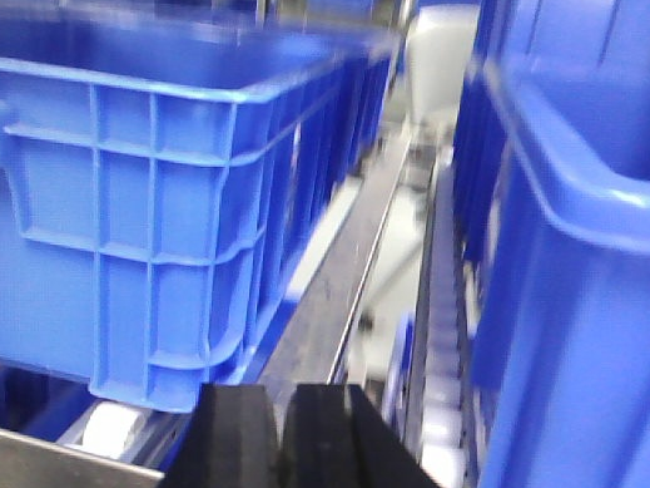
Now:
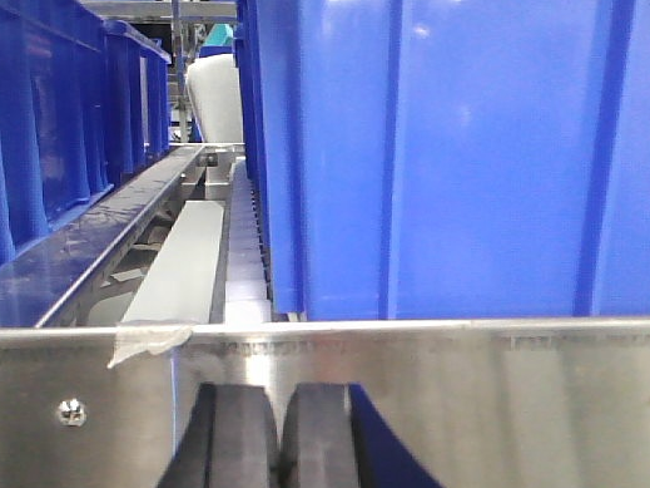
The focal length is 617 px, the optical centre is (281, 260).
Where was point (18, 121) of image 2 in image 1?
[275, 216]
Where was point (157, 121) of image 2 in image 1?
[376, 103]
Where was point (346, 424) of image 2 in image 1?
on the gripper
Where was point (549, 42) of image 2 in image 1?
out of view
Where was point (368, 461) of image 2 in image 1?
on the gripper
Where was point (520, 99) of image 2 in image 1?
out of view
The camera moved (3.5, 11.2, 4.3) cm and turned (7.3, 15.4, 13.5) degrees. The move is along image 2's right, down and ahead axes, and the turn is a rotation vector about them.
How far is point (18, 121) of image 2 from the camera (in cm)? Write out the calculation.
Match in image 1: (275, 216)
Lens distortion: small
With the camera's turn undone = (275, 216) rotated by (-7.3, -15.4, -13.5) degrees = (105, 317)
Disparity in y = 317 - 121 = 196 px
Pixels from centre = 317 - 260 = 57 px
Depth = (focal length · move down - pixels from centre · move ahead) / disparity = (617 · 11.2 - 57 · 4.3) / 196 = (6910.4 - 245.1) / 196 = 6665.3 / 196 = 34.0 cm
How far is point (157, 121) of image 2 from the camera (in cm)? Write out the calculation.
Match in image 1: (376, 103)
Lens distortion: small
With the camera's turn undone = (376, 103) rotated by (-7.3, -15.4, -13.5) degrees = (181, 186)
Disparity in y = 186 - 121 = 65 px
Pixels from centre = 186 - 260 = -74 px
Depth = (focal length · move down - pixels from centre · move ahead) / disparity = (617 · 11.2 - (-74) · 4.3) / 65 = (6910.4 - (-318.2)) / 65 = 7228.6 / 65 = 111.2 cm
